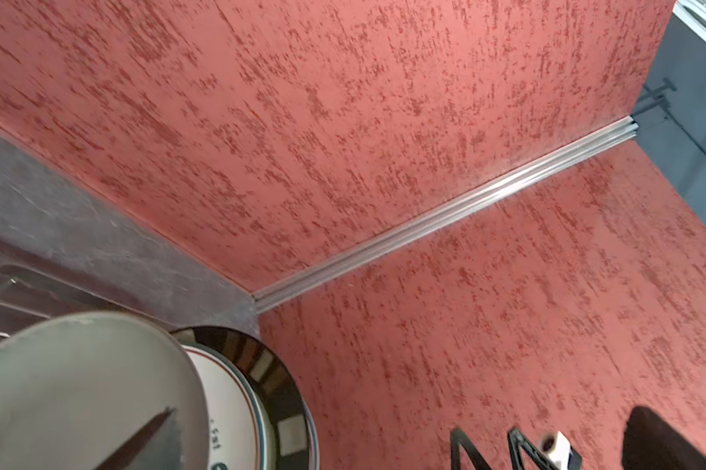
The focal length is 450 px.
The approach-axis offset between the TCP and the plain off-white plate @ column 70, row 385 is 16.2 centimetres.
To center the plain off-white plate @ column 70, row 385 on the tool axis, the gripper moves 23.1 centimetres left and 17.4 centimetres down.
